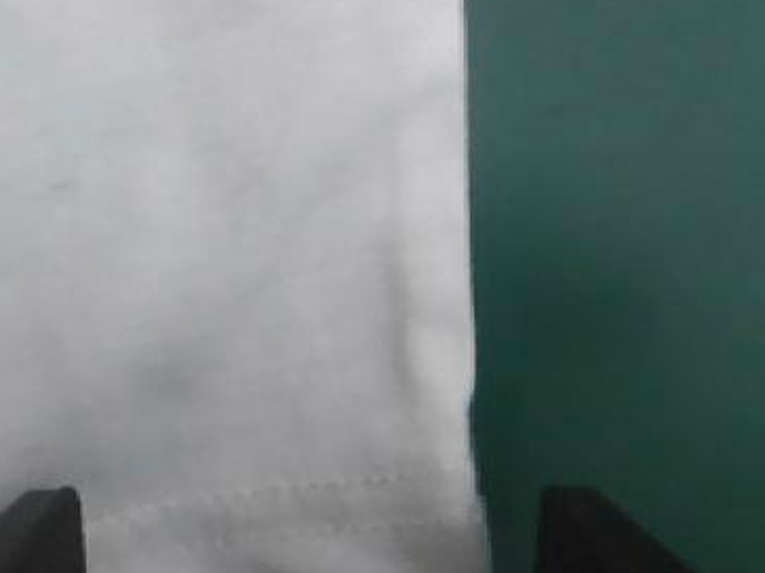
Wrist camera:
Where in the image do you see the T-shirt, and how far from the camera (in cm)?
(146, 295), 13.1cm

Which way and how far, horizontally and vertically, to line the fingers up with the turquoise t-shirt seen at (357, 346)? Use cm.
not in this picture

